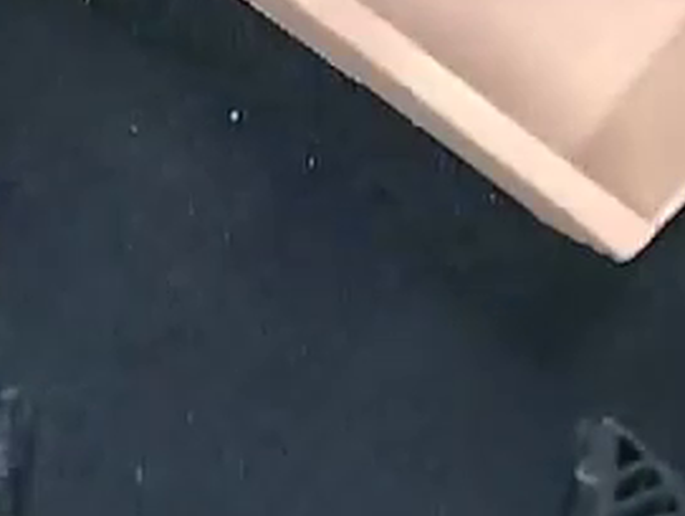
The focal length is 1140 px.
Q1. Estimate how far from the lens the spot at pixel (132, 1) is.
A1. ~243 millimeters

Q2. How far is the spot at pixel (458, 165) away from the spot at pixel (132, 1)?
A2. ~80 millimeters

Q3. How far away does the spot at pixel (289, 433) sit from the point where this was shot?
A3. ~264 millimeters

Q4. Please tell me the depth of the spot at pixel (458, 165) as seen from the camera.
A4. ~261 millimeters

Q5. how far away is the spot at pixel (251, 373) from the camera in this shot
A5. ~261 millimeters

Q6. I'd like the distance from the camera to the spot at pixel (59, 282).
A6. ~250 millimeters

